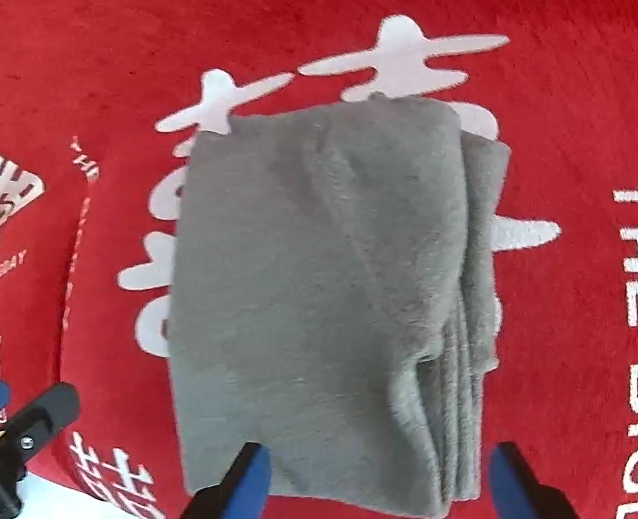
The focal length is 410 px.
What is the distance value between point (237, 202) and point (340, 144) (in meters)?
0.080

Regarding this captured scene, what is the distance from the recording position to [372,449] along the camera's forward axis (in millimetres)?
201

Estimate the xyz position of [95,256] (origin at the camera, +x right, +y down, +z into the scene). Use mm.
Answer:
(-283, -17, 456)

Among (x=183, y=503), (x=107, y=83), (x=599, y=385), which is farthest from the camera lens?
(x=107, y=83)

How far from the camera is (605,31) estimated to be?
25.7 cm

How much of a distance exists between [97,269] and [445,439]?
0.431 meters

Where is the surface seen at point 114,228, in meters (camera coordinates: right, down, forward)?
(-0.246, -0.048, 0.444)

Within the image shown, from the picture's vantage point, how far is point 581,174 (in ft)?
0.762

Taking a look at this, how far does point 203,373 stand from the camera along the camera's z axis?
0.824ft

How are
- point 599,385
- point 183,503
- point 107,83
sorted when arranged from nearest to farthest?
point 599,385 → point 183,503 → point 107,83

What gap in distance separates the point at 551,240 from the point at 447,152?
0.088 m

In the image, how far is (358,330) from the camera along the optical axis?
213 mm

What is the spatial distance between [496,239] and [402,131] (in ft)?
0.296

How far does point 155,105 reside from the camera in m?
0.441

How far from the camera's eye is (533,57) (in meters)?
0.277

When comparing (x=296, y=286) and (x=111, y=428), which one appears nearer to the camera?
(x=296, y=286)

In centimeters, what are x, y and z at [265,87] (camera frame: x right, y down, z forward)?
(-5.9, -17.8, 38.9)

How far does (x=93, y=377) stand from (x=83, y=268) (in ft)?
0.479

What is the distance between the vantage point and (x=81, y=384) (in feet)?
1.379

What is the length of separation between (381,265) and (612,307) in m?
0.148

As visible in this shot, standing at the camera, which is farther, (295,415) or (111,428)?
(111,428)

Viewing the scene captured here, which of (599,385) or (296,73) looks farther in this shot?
(296,73)

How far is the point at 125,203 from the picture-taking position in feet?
1.464
